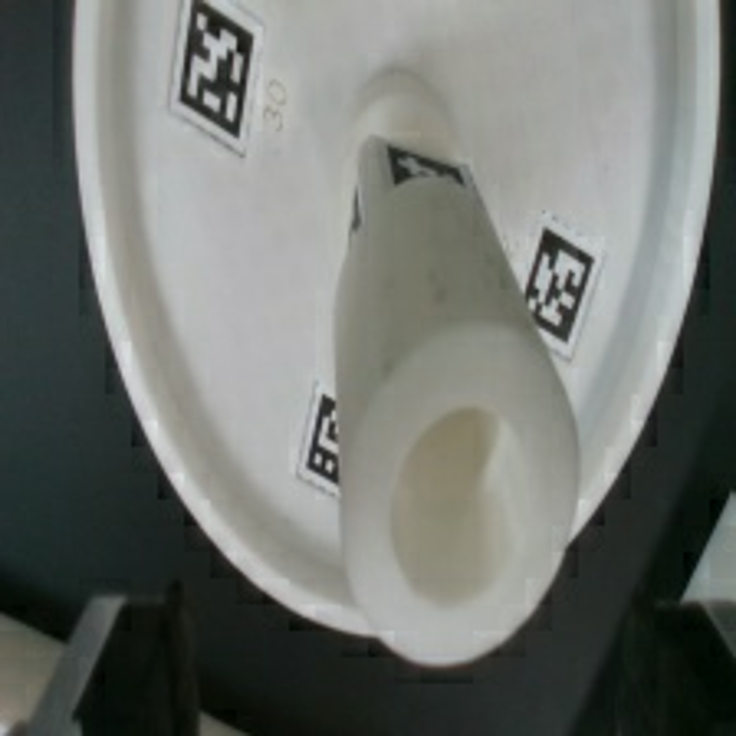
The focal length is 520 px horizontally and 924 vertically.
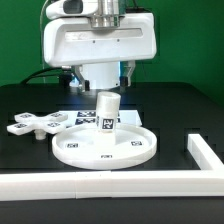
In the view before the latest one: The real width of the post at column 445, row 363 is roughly 4 centimetres.
